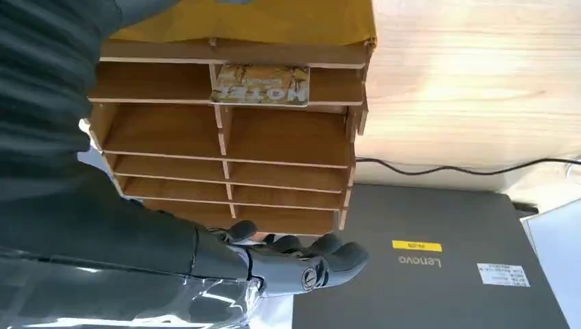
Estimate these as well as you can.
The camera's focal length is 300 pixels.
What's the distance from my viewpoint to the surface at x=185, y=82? around 0.213 meters
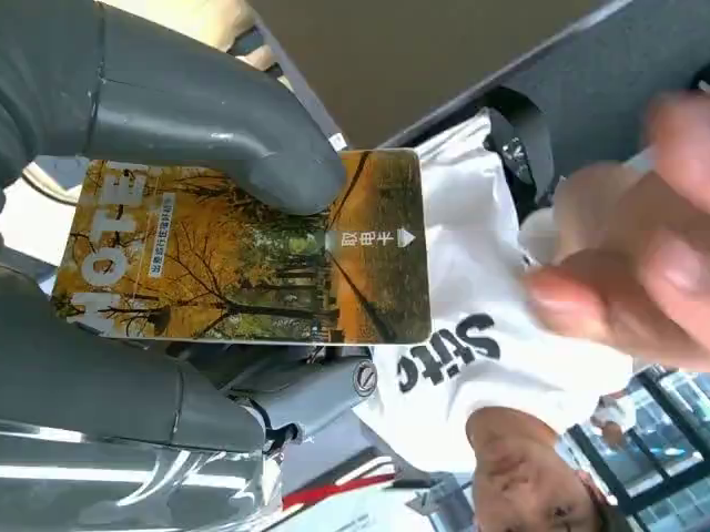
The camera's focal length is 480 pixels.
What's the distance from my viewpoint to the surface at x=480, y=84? around 0.195 meters
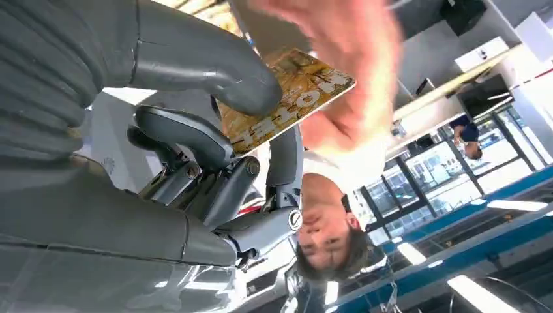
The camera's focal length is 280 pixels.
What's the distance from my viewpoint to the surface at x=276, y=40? around 0.310 meters
